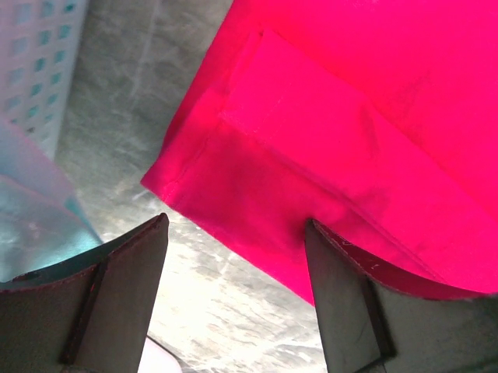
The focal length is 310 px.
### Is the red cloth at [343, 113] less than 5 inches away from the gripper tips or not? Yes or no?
yes

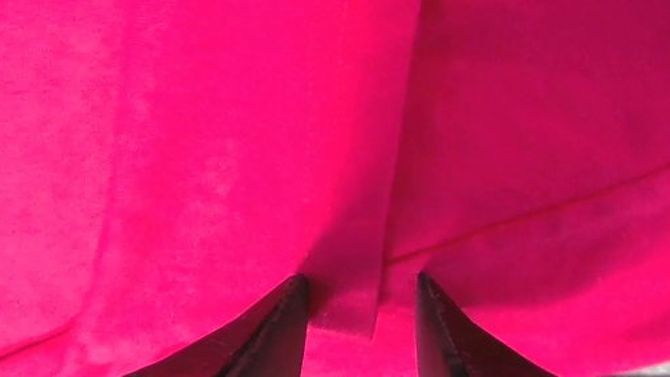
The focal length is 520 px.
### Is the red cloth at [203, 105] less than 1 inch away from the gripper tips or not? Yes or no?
no

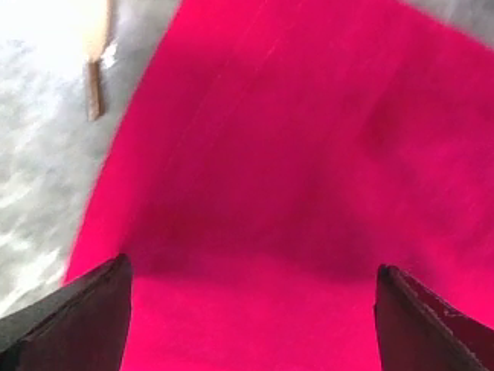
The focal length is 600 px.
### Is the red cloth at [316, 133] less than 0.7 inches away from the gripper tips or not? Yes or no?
no

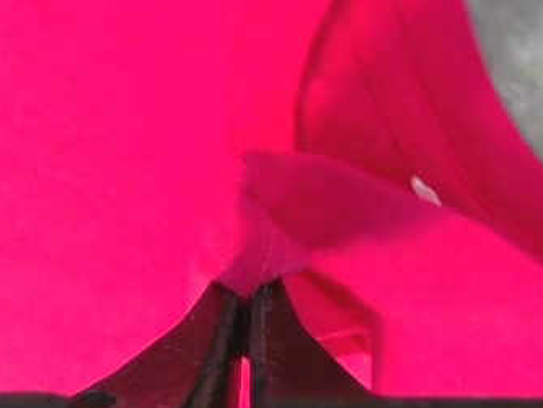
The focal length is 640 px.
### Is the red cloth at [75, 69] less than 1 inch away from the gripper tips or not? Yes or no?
no

